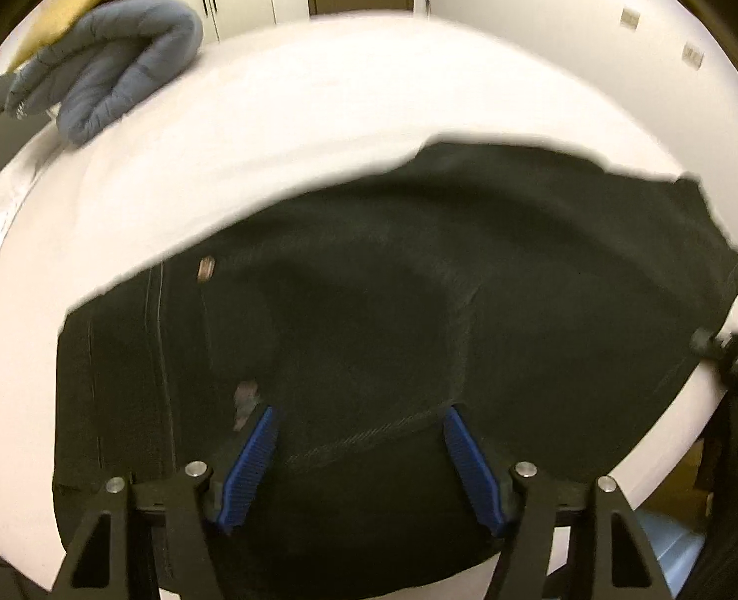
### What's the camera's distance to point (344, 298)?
approx. 14.7 centimeters

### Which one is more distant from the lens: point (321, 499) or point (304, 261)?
point (304, 261)

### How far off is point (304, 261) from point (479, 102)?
approx. 30.4 centimeters

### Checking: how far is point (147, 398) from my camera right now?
approx. 12.8 centimeters

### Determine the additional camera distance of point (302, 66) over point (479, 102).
approx. 9.0 centimeters

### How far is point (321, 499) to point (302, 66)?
approx. 54.9 centimeters

